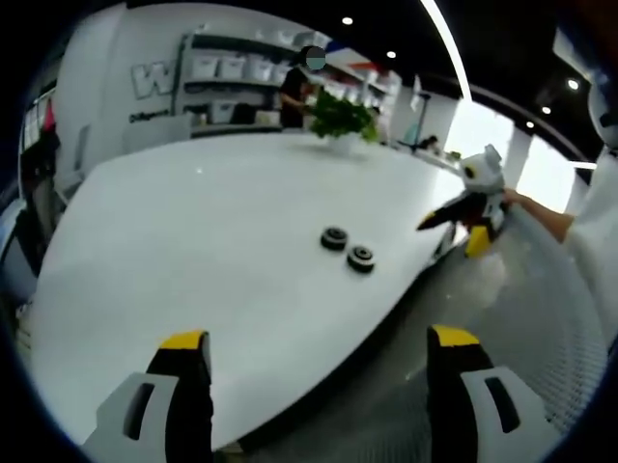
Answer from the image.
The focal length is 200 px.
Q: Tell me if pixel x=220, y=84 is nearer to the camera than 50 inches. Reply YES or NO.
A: NO.
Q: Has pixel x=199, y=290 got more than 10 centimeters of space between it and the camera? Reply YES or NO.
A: YES.
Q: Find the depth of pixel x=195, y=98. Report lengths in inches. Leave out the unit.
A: 68.8
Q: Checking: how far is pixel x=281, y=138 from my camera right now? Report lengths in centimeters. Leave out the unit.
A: 113.2
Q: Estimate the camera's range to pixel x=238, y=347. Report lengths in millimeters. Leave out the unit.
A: 166
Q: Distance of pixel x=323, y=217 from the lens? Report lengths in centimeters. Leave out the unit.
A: 39.4
